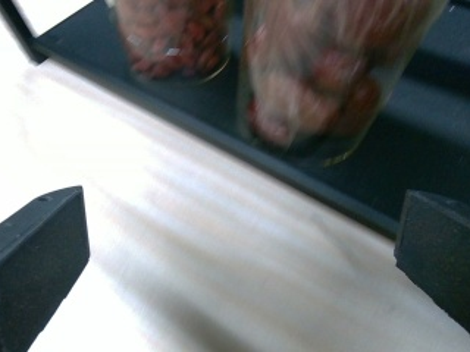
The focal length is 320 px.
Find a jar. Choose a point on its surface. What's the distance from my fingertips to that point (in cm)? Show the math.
Where the fingertips would meet: pixel (236, 194), depth ~ 11.2 cm
Jar: pixel (174, 31), depth ~ 15.7 cm
Ahead = object depth - fingertip depth = 15.7 - 11.2 = 4.5 cm
Right of the fingertips ~ -2.7 cm
Down from the fingertips ~ -7.8 cm
Distance = sqrt(ahead**2 + right**2 + down**2) = sqrt(4.5**2 + (-2.7)**2 + (-7.8)**2) = 9.4 cm
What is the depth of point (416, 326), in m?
0.125
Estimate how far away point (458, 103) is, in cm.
17.1
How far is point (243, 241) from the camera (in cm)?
14.6
